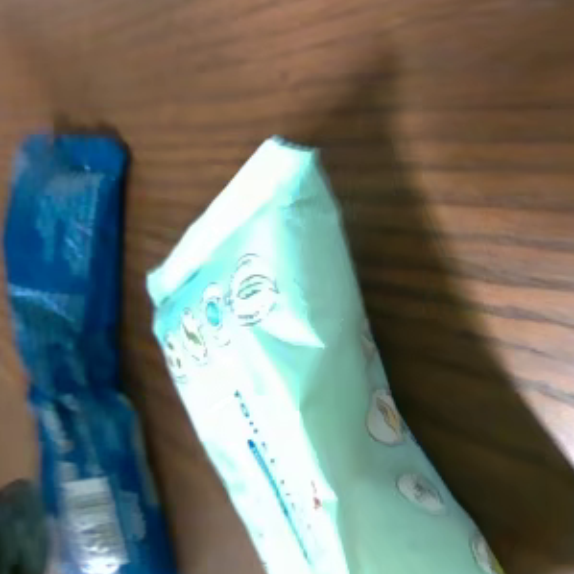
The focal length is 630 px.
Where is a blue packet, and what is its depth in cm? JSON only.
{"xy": [114, 555], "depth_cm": 22.5}
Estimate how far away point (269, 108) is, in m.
0.154
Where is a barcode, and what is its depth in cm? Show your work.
Pixel: (93, 519)
Edge pixels: (82, 481), (105, 572)
Size in pixels = √((105 − 82)² + (572 − 481)²) = 94 px
Physical size ≈ 3.5 cm
Depth = focal length × physical size ÷ size in pixels = 630 × 3.5 ÷ 94 = 23.5 cm
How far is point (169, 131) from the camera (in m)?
0.187
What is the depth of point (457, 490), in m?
0.137
